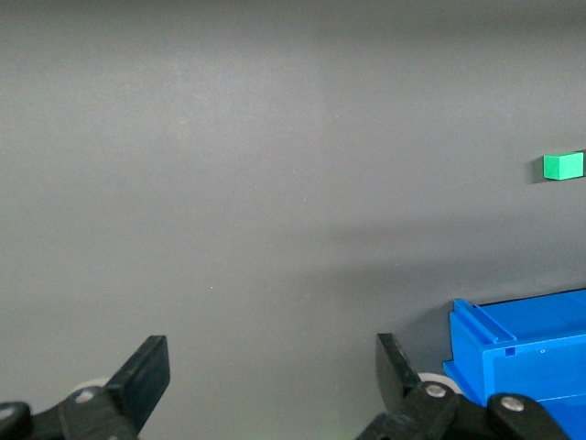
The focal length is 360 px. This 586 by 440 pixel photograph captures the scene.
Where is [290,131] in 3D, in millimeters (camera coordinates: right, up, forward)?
(-8, 141, 541)

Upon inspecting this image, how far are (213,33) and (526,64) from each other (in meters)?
0.463

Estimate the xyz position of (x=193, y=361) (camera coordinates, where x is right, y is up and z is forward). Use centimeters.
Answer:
(-18.0, -24.3, 62.3)

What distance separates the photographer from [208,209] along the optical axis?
566 millimetres

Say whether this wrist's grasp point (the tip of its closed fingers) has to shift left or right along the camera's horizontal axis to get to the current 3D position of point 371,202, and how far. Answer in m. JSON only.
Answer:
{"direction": "right", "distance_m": 0.130}

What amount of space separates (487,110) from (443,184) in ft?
0.416

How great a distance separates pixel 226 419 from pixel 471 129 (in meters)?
0.649

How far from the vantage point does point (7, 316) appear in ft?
1.979

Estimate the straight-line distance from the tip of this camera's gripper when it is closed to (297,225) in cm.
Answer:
41.2

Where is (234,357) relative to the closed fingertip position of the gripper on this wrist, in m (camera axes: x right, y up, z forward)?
(-0.097, -0.171, 0.457)

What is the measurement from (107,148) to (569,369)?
33.75 inches

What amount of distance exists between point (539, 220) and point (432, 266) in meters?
0.186

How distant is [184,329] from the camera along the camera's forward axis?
2.003 ft

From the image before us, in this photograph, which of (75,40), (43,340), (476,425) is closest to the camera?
(476,425)

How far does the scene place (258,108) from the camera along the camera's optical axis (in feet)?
1.750

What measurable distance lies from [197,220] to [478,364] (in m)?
0.467

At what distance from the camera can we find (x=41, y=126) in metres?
0.537

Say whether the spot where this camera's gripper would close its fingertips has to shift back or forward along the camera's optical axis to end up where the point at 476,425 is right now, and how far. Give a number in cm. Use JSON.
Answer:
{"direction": "back", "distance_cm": 6.7}

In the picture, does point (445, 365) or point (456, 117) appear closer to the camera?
point (456, 117)

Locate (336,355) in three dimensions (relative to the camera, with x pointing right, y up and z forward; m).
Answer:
(0.071, -0.230, 0.620)

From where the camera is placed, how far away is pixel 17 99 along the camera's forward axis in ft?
1.736

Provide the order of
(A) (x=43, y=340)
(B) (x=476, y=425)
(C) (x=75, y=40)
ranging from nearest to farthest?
(B) (x=476, y=425), (C) (x=75, y=40), (A) (x=43, y=340)

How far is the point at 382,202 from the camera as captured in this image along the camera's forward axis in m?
0.564

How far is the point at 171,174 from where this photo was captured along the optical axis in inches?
21.81

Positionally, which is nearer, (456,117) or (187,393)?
(456,117)

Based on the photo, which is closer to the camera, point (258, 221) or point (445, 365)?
point (258, 221)

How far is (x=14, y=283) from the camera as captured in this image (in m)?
0.591
